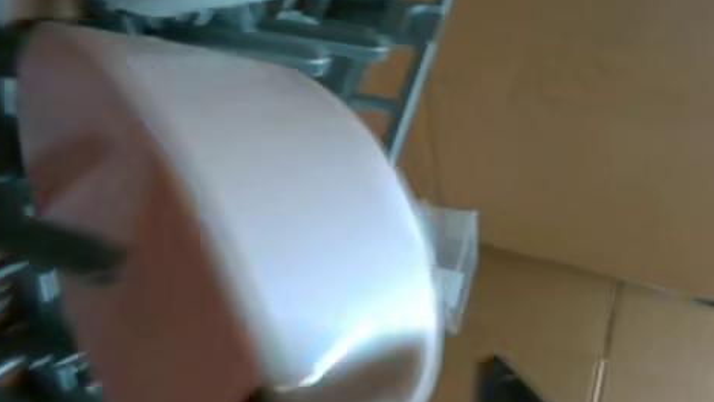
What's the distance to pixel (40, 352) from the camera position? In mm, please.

202 millimetres

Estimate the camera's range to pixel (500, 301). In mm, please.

1312 millimetres

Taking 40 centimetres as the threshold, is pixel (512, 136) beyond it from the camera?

yes

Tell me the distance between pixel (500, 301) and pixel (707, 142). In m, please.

0.768 metres

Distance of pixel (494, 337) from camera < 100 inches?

yes

